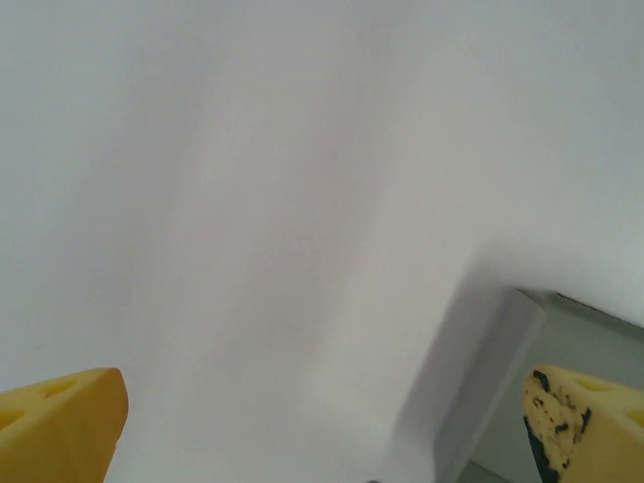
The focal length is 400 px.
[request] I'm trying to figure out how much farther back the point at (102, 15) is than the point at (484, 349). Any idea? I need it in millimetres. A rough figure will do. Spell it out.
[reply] seventy millimetres
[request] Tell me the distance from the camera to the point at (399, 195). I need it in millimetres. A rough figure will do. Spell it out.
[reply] two hundred twenty-nine millimetres
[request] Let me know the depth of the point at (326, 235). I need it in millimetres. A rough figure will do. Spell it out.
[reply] two hundred forty-one millimetres
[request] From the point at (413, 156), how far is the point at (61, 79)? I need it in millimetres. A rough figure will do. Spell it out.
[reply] two hundred seventy millimetres
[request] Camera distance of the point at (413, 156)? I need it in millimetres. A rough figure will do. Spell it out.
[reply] two hundred twenty-six millimetres
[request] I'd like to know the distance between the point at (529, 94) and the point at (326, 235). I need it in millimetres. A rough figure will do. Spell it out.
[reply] one hundred thirty-six millimetres
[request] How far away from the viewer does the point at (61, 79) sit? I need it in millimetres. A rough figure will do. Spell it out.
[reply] two hundred ninety-seven millimetres
